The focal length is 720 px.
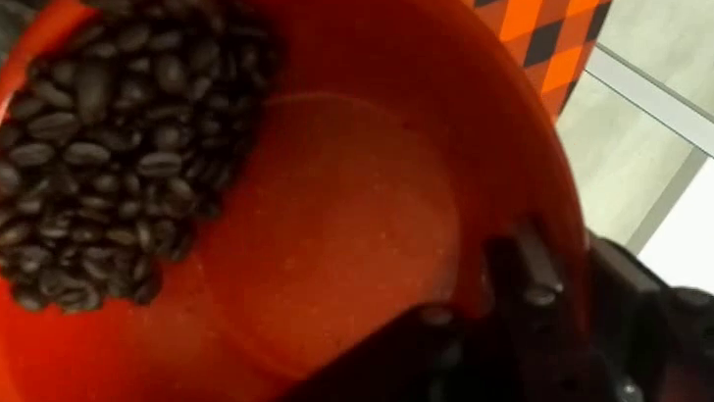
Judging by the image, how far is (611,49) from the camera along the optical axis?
94.46 inches

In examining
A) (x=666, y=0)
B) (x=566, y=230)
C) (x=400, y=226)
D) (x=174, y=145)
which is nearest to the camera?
(x=566, y=230)

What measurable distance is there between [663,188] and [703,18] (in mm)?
868

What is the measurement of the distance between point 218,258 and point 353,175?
4.9 centimetres

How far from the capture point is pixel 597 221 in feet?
10.348

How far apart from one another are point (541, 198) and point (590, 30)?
51.4 centimetres

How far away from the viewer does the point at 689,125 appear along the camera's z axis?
2.257 m

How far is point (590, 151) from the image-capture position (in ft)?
8.994

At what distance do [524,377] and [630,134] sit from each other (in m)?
2.964

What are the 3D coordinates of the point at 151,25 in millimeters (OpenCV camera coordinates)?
(-48, -41, 172)

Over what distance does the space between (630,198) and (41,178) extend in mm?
3292

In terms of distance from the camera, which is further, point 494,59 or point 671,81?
point 671,81

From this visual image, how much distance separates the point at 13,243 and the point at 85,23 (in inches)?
2.21

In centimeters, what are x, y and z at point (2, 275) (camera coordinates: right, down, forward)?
(-8.6, 1.8, 18.5)

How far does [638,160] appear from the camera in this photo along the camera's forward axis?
3.018 meters

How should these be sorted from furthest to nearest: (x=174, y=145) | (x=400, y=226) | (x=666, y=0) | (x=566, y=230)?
(x=666, y=0) > (x=400, y=226) > (x=174, y=145) > (x=566, y=230)

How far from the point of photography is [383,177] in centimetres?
20.5

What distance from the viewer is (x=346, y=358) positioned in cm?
11.2

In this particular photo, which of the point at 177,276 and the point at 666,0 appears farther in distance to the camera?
the point at 666,0

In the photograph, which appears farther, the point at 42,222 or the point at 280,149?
the point at 280,149

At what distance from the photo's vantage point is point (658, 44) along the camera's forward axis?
2.577m

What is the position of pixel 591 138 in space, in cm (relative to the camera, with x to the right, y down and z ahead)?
(89.7, -23.8, 267.8)

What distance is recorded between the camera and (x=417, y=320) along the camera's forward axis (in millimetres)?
120
